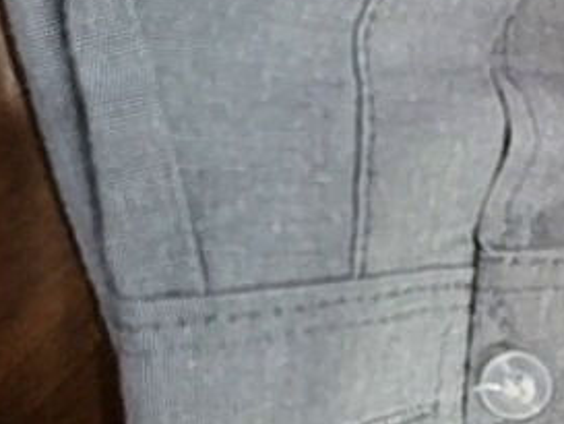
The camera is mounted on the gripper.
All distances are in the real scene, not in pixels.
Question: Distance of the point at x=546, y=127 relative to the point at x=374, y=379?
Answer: That's roughly 4.7 cm.

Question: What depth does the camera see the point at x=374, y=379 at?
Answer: Maybe 9.8 cm.

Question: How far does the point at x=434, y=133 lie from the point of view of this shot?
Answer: The point at x=434, y=133 sits about 9.5 cm away.

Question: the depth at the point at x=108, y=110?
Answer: 7.7 cm.

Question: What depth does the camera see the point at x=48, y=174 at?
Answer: 8.5 cm.

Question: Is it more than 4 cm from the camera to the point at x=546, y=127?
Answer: Yes.

